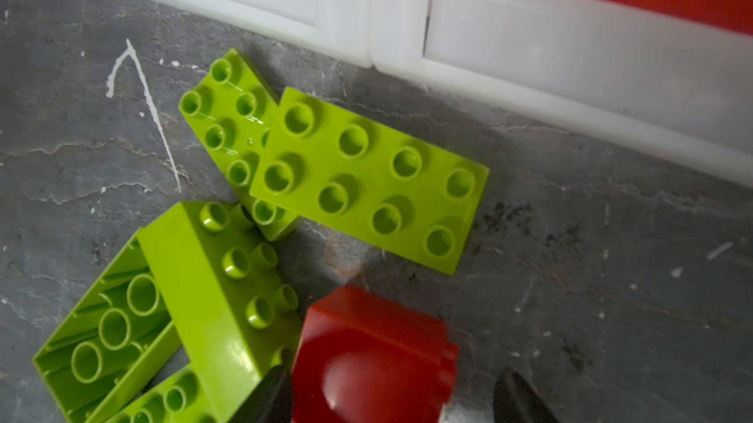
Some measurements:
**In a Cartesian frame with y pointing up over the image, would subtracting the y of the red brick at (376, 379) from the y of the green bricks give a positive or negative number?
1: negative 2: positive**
2

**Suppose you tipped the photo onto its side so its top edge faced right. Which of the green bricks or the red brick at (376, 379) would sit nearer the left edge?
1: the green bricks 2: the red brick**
2

